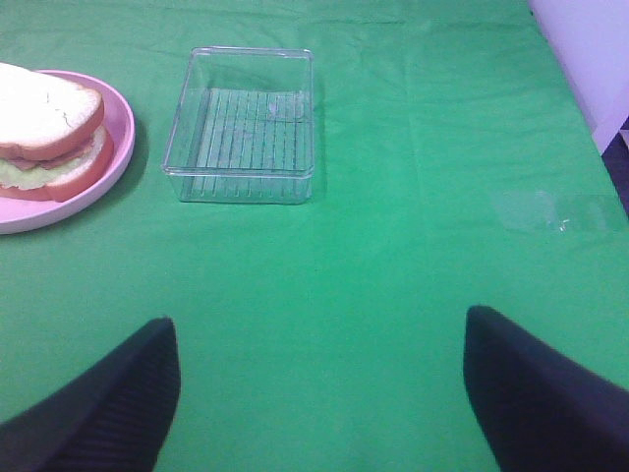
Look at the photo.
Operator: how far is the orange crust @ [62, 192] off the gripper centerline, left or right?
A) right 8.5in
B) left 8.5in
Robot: B
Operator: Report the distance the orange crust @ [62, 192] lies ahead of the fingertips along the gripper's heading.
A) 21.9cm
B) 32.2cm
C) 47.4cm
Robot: B
